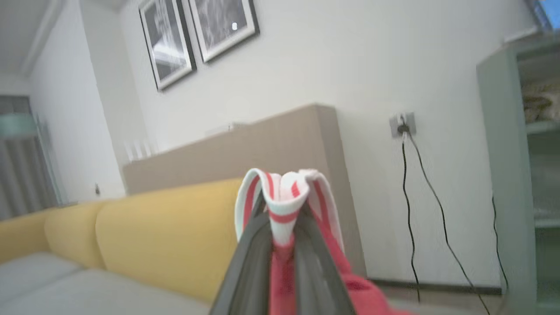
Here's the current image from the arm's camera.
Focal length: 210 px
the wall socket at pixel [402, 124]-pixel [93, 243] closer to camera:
The wall socket at pixel [402, 124]
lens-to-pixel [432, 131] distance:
83.7 cm
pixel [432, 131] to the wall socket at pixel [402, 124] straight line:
11.2 cm
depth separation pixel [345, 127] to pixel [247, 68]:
21.5 cm
